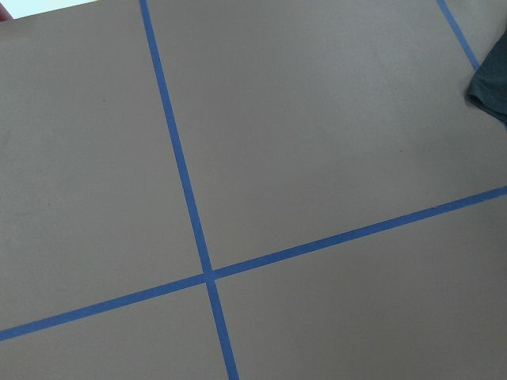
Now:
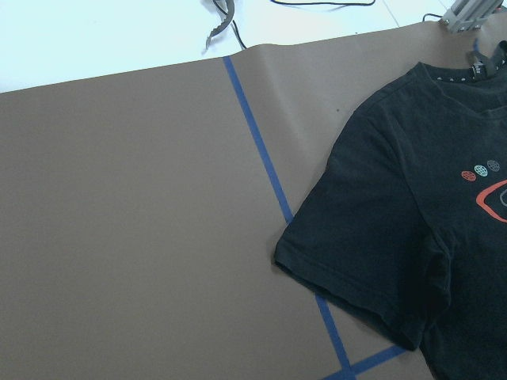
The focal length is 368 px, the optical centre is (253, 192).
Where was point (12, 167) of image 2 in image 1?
[252, 23]
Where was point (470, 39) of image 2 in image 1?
out of view
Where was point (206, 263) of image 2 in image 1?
[410, 95]
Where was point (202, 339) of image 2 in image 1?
[413, 149]
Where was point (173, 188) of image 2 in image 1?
[377, 39]
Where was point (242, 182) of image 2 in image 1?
[433, 35]
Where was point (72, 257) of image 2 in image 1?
[306, 87]
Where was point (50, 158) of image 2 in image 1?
[278, 16]
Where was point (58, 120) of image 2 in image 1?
out of view
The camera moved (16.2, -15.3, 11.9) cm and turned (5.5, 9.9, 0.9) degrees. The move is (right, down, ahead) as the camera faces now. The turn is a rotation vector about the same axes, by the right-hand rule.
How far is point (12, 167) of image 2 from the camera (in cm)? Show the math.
Match in image 1: (252, 23)
Lens distortion: small
With the camera's turn undone = (252, 23) rotated by (-5.5, -9.9, -0.9) degrees = (187, 62)
Shift in x = 187 - 12 = 175 px
Pixels from centre = 187 - 253 = -66 px
Depth = (focal length * move right - pixels from centre * move ahead) / shift = (368 * 16.2 - (-66) * 11.9) / 175 = (5961.6 - (-785.4)) / 175 = 6747 / 175 = 38.6 cm
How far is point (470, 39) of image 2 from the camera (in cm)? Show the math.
Match in image 1: out of view, so can't triangulate
Depth by eye ~ 58.7 cm
